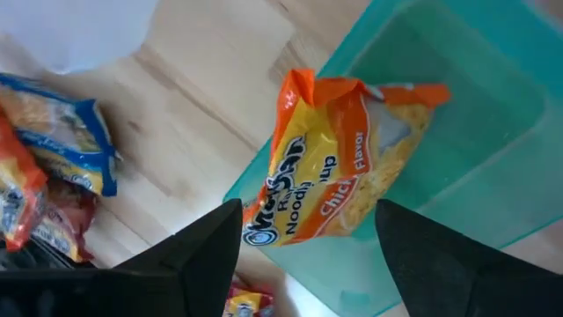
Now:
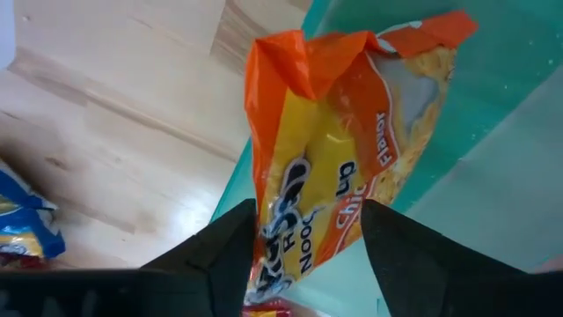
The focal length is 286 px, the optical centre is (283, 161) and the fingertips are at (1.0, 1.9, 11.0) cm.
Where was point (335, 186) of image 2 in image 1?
[320, 169]
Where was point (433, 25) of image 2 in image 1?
[420, 89]
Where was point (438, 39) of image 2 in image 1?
[420, 98]
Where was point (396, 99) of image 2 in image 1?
[374, 127]
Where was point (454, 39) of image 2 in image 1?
[431, 101]
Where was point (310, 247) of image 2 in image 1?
[297, 218]
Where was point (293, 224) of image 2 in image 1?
[288, 189]
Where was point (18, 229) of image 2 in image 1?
[93, 167]
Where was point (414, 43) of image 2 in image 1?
[401, 97]
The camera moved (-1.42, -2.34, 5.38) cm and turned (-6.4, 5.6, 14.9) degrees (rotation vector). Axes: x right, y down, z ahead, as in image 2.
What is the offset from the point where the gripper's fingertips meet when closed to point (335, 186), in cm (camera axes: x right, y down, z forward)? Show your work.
In image 1: (320, 169)
Lens distortion: small
Corrected for the turn = (320, 169) rotated by (6.4, -5.6, -14.9) degrees = (289, 131)
Disparity in y = 131 − 186 = -55 px
Pixels from centre = 131 − 161 = -30 px
Depth = (focal length × move down − pixels from centre × move ahead) / disparity = (286 × (-2.34) − (-30) × 5.38) / (-55) = (-669.24 − (-161.4)) / (-55) = -507.84 / (-55) = 9.2 cm
Right of the camera = (x − centre x) × depth / focal length = (335 − 283) × 9.2 / 286 = 1.7 cm
Down from the camera = (y − centre y) × depth / focal length = (186 − 161) × 9.2 / 286 = 0.8 cm
From the fingertips = (right, down, depth) − fingertips = (1.7, 0.8, 9.2) − (1.0, 1.9, 11.0) = (0.7, -1.1, -1.8) cm
Between the fingers? maybe
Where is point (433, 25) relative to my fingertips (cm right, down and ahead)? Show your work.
In image 1: (420, 89)
Lens distortion: small
Corrected for the turn = (420, 89) rotated by (6.4, -5.6, -14.9) degrees = (365, 28)
Disparity in x = 365 − 433 = -68 px
Pixels from centre = 365 − 283 = 82 px
Depth = (focal length × move right − pixels from centre × move ahead) / disparity = (286 × (-1.42) − 82 × 5.38) / (-68) = (-406.12 − 441.16) / (-68) = -847.28 / (-68) = 12.5 cm
Right of the camera = (x − centre x) × depth / focal length = (433 − 283) × 12.5 / 286 = 6.6 cm
Down from the camera = (y − centre y) × depth / focal length = (25 − 161) × 12.5 / 286 = -5.9 cm
From the fingertips = (right, down, depth) − fingertips = (6.6, -5.9, 12.5) − (1.0, 1.9, 11.0) = (5.6, -7.8, 1.5) cm
Between the fingers? no
